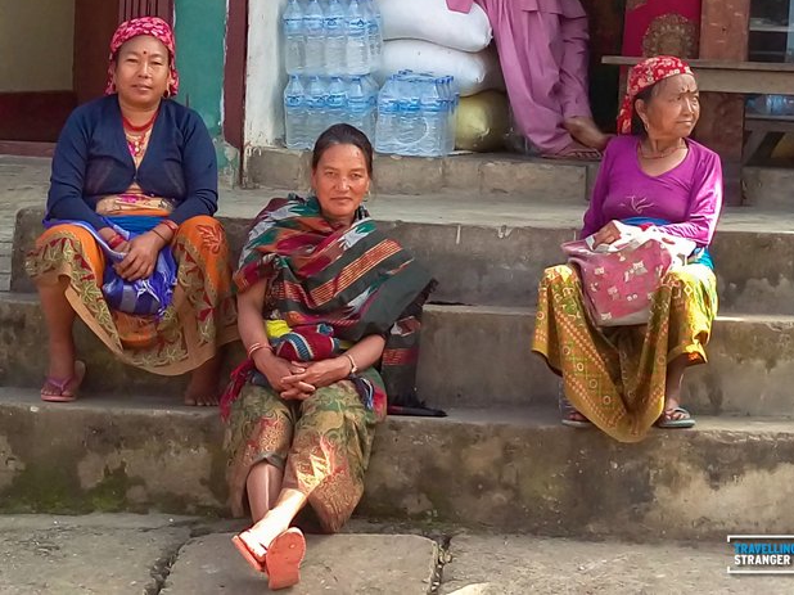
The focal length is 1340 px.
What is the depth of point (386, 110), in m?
5.859
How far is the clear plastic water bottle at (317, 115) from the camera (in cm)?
585.9
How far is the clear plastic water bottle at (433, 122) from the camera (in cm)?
582.8
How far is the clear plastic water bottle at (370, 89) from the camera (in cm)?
596.9
